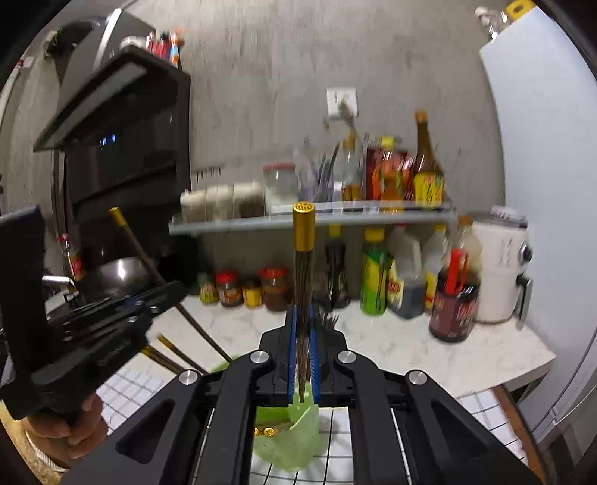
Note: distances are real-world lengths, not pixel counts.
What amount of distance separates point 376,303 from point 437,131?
0.563 meters

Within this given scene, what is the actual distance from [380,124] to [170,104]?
0.686 m

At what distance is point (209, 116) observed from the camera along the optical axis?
62.6 centimetres

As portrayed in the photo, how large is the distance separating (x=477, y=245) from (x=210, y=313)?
77.5 cm

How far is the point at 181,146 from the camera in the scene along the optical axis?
62.6 cm

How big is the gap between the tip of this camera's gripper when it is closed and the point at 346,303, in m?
0.587

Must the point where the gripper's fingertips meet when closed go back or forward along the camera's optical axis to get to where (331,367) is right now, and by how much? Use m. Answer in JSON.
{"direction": "back", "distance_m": 0.052}

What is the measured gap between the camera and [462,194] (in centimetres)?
58.3

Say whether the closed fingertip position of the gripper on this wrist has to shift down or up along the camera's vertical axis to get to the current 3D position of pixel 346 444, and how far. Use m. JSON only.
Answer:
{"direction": "down", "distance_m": 0.254}

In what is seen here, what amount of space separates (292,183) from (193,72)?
618mm

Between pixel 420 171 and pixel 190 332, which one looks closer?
pixel 420 171

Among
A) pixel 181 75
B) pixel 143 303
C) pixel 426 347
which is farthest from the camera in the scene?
pixel 181 75

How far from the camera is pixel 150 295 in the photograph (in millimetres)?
150

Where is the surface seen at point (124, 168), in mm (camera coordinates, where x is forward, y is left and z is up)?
(656, 698, 339)

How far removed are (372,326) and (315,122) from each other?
1.974ft

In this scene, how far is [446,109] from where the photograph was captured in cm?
51.1

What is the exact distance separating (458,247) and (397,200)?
192mm

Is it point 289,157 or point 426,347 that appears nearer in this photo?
point 426,347

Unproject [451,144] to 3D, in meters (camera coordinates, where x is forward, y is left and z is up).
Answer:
(0.545, -0.469, 0.345)

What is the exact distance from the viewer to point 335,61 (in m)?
0.522

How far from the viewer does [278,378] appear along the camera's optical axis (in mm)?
72

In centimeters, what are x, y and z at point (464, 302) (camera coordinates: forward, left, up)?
(40.9, -36.2, -10.7)

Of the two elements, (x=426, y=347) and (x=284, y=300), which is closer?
(x=426, y=347)

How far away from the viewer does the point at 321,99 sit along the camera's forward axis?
0.571 metres

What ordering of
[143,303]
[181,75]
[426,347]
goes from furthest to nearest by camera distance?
[181,75] > [426,347] > [143,303]

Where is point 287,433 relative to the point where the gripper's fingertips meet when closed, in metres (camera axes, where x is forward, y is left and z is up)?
(0.058, 0.016, -0.152)

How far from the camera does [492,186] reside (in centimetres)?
54.9
